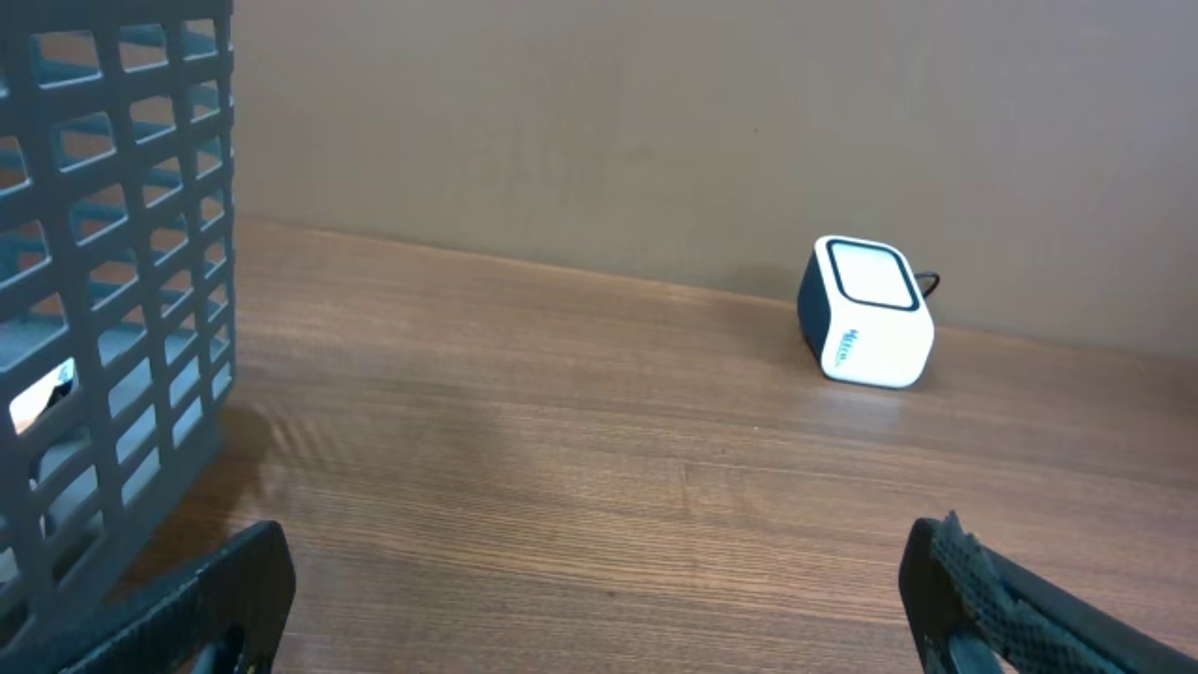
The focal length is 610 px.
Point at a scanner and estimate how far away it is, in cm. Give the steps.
Pixel: (865, 311)
Opposite edges: (798, 302), (933, 323)
Apparent span = sqrt((933 - 798)^2 + (323 - 302)^2) = 137 px
Physical span ≈ 11.4 cm
Distance = focal length * physical span / apparent span = 610 * 11.4 / 137 = 50.8 cm
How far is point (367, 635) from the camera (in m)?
0.259
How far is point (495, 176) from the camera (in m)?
0.602
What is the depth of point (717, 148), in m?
0.585
